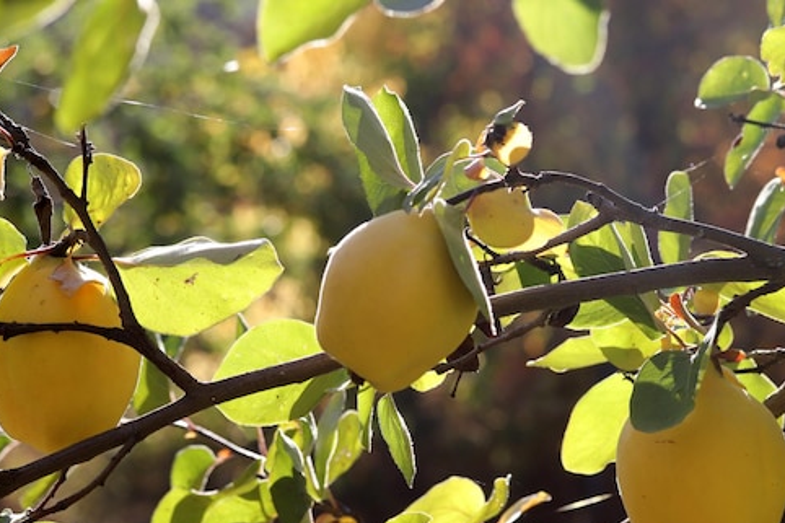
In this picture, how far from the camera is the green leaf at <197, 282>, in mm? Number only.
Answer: 875
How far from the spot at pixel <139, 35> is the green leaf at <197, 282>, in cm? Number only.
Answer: 32.6
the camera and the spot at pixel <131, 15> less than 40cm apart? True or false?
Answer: False.
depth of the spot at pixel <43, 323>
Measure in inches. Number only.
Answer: 33.3
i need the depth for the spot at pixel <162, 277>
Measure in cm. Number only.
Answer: 87.8
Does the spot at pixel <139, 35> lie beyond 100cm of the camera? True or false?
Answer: False.
